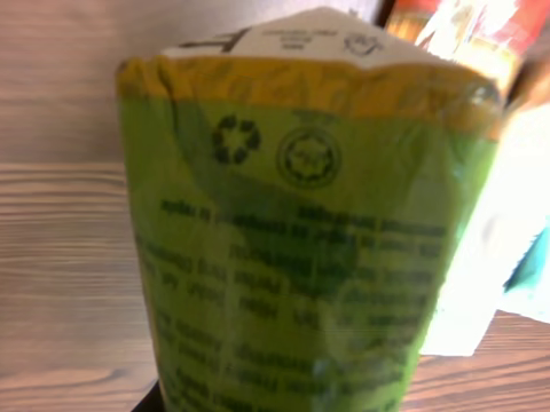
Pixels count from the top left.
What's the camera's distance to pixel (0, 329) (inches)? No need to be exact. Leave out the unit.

10

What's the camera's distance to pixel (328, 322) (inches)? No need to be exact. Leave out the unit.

2

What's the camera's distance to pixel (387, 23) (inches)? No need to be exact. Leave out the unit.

9

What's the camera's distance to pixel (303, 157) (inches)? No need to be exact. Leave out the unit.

2

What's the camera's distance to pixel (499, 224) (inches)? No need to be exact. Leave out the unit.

9

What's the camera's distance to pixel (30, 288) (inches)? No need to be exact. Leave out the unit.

10

